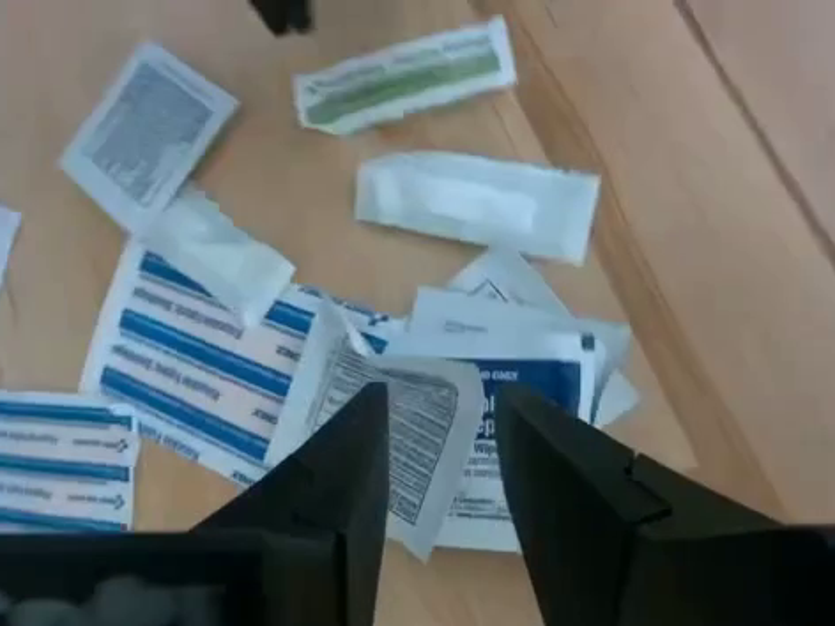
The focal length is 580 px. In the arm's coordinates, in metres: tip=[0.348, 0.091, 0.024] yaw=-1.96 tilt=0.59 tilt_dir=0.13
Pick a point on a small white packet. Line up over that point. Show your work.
Small white packet: at (464, 197)
Where the gripper would land: (484, 411)
Gap right in the image ≈ -0.004 m
Gap up in the image ≈ 0.055 m
Image right, in the arm's axes = (cos(yaw), sin(yaw)) = (cos(-1.96), sin(-1.96)) = (-0.379, -0.925)
Image up, in the arm's axes = (-sin(yaw), cos(yaw)) = (0.925, -0.379)
Move = gap right × image right + gap up × image up = -0.004 × (-0.379, -0.925) + 0.055 × (0.925, -0.379) = (0.052, -0.017) m
Goal = tip + move = (0.348, 0.091) + (0.052, -0.017) = (0.400, 0.074) m
Length of the move = √(0.052² + (-0.017)²) = 0.055 m
Lined up before moving (within 0.02 m)? 0.055 ≥ 0.02, so no
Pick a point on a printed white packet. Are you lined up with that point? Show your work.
Printed white packet: at (161, 114)
Where the gripper would land: (484, 411)
Gap right in the image ≈ -0.095 m
Gap up in the image ≈ 0.089 m
Image right, in the arm's axes = (cos(yaw), sin(yaw)) = (cos(-1.96), sin(-1.96)) = (-0.379, -0.925)
Image up, in the arm's axes = (-sin(yaw), cos(yaw)) = (0.925, -0.379)
Move = gap right × image right + gap up × image up = -0.095 × (-0.379, -0.925) + 0.089 × (0.925, -0.379) = (0.118, 0.054) m
Goal = tip + move = (0.348, 0.091) + (0.118, 0.054) = (0.466, 0.145) m
Length of the move = √(0.118² + 0.054²) = 0.130 m
Lined up (within 0.02 m)? 0.130 ≥ 0.02, so no
